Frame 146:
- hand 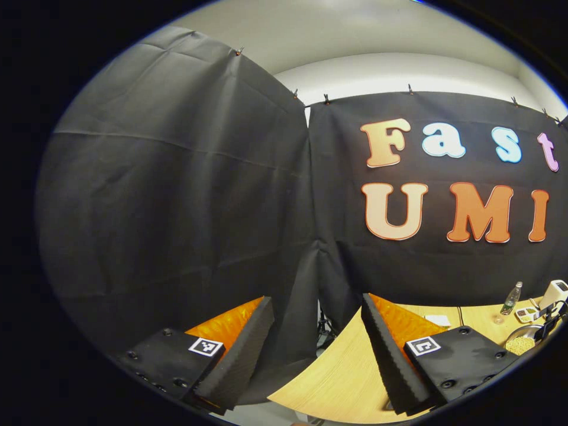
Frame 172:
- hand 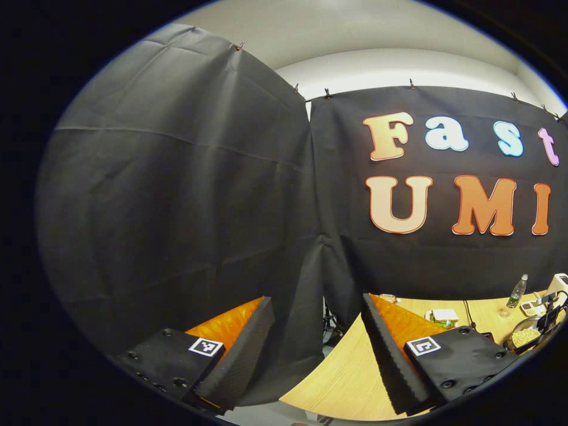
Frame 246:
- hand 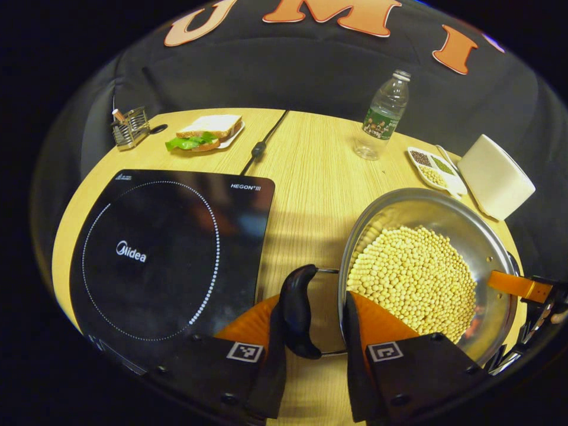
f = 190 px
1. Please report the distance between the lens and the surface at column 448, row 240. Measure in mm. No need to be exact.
183 mm
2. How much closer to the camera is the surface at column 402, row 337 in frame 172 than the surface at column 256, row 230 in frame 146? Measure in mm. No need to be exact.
652 mm
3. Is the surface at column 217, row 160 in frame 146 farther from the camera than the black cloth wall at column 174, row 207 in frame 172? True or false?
true
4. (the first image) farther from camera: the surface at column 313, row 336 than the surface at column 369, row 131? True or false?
true
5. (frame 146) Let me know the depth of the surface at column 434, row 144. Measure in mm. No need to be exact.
564 mm
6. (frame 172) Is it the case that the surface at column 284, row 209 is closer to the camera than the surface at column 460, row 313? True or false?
false
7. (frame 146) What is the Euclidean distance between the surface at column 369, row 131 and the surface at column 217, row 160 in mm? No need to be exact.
697 mm
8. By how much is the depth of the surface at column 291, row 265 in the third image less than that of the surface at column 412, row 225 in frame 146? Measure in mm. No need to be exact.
463 mm
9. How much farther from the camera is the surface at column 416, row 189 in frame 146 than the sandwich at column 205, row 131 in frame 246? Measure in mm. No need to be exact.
362 mm
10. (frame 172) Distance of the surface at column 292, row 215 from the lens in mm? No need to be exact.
845 mm
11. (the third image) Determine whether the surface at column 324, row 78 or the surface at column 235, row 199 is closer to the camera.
the surface at column 235, row 199
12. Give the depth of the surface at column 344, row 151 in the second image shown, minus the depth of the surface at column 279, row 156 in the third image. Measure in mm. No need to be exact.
581 mm
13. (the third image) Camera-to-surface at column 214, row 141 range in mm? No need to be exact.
280 mm
